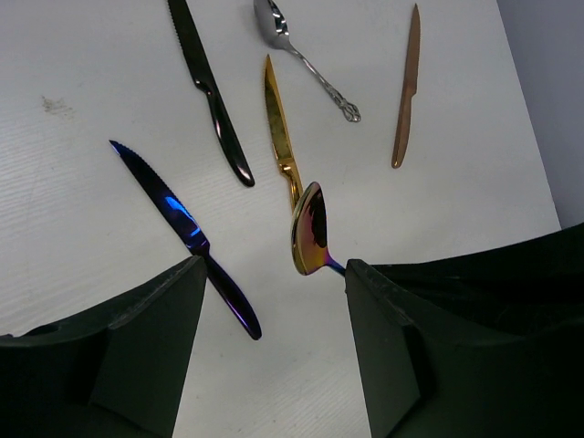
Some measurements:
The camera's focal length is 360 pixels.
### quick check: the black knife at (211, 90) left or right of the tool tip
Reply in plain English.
Pretty sure it's left.

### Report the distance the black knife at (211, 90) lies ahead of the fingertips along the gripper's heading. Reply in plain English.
Approx. 212 mm.

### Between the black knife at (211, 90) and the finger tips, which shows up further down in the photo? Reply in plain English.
In the photo, the finger tips appear further down.

